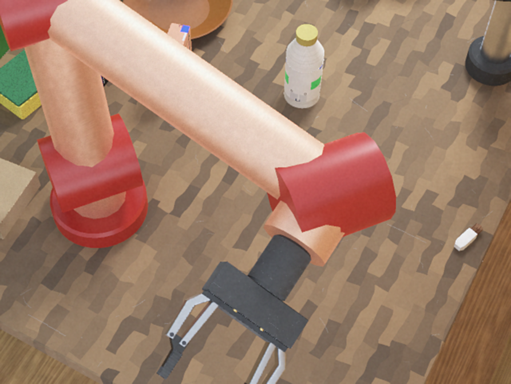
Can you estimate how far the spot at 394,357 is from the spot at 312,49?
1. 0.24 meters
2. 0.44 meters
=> 2.
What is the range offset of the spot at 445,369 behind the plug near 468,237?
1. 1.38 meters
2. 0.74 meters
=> 2.
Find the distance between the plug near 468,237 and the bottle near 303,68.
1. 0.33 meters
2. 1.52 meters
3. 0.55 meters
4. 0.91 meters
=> 1.
